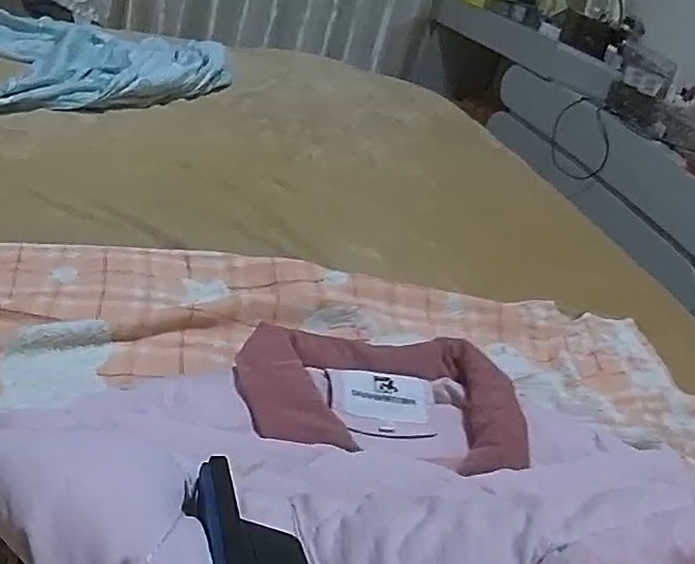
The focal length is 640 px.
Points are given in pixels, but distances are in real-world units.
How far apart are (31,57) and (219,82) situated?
35.8 centimetres

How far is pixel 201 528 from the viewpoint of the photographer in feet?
0.298

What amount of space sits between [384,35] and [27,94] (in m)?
2.198

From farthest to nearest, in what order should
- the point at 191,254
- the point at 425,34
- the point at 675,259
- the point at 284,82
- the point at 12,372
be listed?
the point at 425,34
the point at 675,259
the point at 284,82
the point at 191,254
the point at 12,372

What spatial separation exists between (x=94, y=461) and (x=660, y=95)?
2.364m

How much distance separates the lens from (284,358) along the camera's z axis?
46.2cm

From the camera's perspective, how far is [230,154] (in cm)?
87.0

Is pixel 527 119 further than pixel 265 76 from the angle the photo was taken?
Yes

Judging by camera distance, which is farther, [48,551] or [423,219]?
[423,219]

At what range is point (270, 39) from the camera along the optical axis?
8.503 feet

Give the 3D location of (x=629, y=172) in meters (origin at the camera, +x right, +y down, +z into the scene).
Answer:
(0.870, -0.328, 1.790)

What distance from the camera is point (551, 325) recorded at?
695 millimetres

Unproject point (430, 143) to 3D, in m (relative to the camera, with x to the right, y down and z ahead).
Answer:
(0.171, -0.267, 1.237)

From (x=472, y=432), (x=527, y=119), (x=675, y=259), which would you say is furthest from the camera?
(x=527, y=119)

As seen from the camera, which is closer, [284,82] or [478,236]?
[478,236]

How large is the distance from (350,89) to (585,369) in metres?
0.958

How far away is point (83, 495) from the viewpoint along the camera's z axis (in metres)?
0.083

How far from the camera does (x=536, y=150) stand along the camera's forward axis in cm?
213.6

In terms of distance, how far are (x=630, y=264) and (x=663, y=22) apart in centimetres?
158.4

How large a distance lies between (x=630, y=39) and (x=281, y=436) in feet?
7.744

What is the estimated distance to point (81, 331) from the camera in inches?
17.91

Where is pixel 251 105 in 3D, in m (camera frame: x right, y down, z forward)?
(-0.161, -0.319, 1.118)

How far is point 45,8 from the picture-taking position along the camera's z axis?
1.958m
